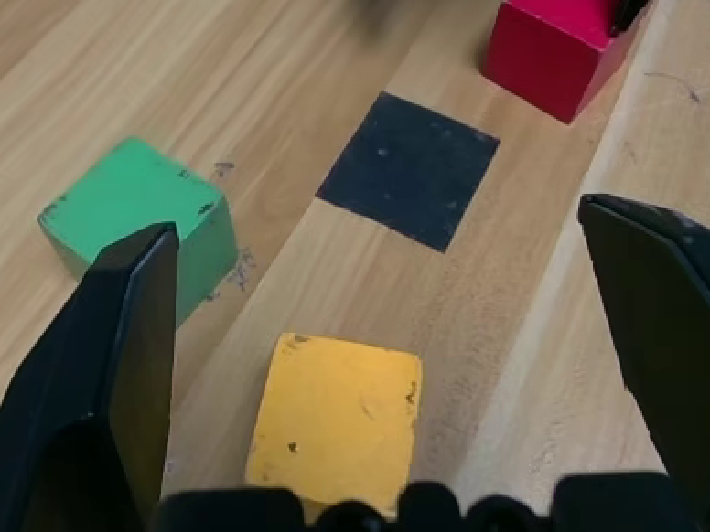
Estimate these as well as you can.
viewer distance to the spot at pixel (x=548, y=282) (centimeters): 24.8
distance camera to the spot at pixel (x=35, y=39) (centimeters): 28.7
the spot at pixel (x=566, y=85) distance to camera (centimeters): 26.5
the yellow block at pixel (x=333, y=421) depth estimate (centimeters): 18.2
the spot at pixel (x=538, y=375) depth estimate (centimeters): 23.3
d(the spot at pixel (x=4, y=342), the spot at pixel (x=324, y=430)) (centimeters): 11.7
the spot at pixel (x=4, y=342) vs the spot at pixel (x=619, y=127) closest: spot at pixel (x=4, y=342)
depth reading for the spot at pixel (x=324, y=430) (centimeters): 18.1
